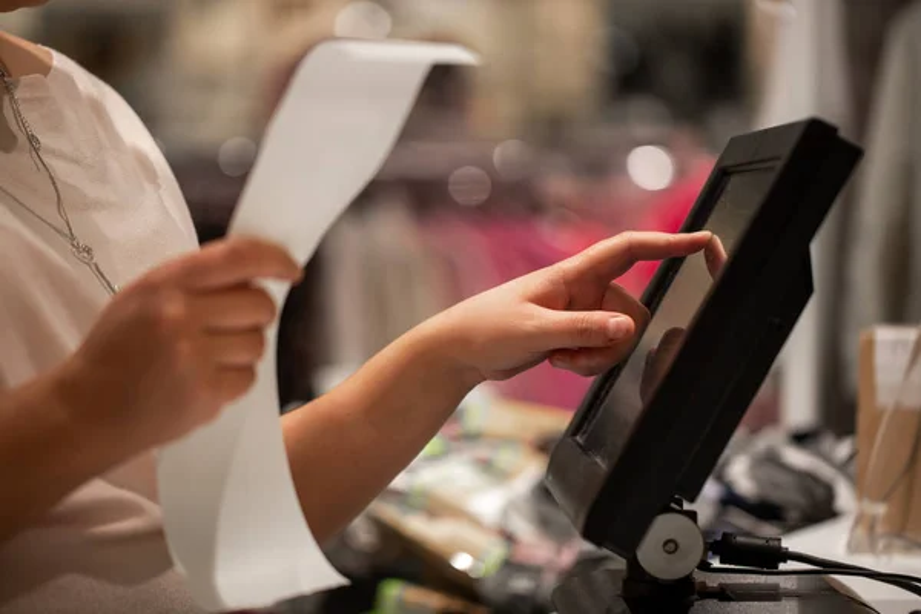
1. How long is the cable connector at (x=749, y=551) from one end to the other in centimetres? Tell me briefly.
5.1 cm or so.
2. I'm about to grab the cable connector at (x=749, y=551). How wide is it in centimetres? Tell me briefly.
roughly 1.8 cm
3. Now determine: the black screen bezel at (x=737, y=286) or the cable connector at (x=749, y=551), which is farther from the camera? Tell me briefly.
The cable connector is the farther one.
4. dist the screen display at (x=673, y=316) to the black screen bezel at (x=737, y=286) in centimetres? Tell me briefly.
approx 13.1 cm
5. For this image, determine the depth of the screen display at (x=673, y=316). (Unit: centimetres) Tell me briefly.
Somewhere near 103.1 cm.
